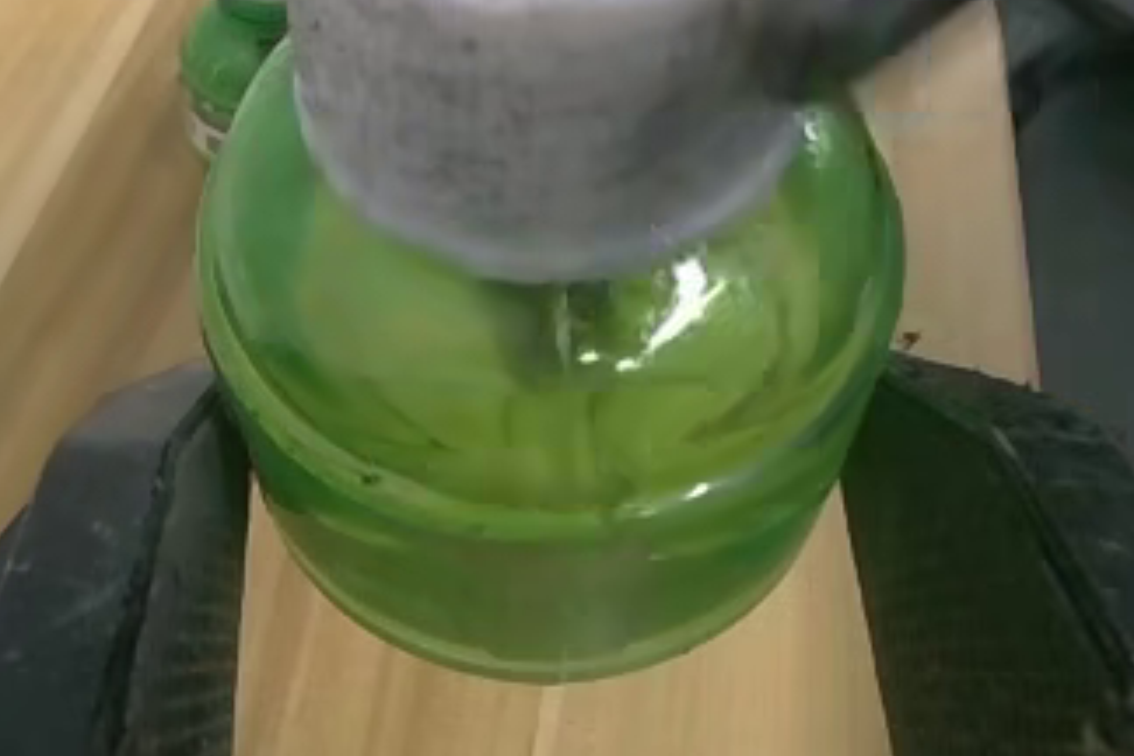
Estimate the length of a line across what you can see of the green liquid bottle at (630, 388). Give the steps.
Real size ≈ 3.9 cm
Edge pixels: (203, 344), (861, 413)
Size in pixels = √((861 - 203)² + (413 - 344)²) = 662 px
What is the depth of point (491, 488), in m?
0.075
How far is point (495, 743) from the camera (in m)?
0.242
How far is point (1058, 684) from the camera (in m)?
0.064
